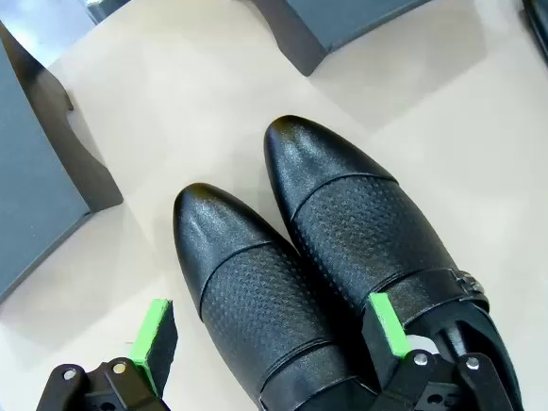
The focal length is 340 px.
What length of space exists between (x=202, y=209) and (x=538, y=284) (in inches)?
11.14

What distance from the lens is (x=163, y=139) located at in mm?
275

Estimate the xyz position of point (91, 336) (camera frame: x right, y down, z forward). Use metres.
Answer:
(-0.162, 0.115, 0.258)

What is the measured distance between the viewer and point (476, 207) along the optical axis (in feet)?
0.796

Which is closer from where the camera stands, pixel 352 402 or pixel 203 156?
pixel 352 402

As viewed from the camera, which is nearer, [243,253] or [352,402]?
[352,402]

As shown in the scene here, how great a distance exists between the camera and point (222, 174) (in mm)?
266

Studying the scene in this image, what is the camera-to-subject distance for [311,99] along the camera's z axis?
0.878 ft

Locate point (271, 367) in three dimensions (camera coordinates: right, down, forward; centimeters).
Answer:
(-0.1, 8.7, 17.0)

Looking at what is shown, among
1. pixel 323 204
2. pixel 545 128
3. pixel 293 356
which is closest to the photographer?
pixel 293 356

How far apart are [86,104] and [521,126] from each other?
16.12 inches

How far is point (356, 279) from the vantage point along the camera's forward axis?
0.178m

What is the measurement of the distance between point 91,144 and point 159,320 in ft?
0.724

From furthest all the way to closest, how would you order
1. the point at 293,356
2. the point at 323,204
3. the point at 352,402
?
the point at 323,204 → the point at 293,356 → the point at 352,402

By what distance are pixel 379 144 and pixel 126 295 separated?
0.239m

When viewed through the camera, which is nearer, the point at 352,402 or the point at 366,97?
the point at 352,402

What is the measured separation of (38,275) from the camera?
0.887ft

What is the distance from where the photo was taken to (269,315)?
18.4 centimetres

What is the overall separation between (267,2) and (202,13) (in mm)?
93

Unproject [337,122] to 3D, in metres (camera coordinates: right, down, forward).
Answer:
(0.050, -0.066, 0.263)

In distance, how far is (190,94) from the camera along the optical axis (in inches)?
10.98

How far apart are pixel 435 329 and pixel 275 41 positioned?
0.817 ft

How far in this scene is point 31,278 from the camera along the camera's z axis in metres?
0.271
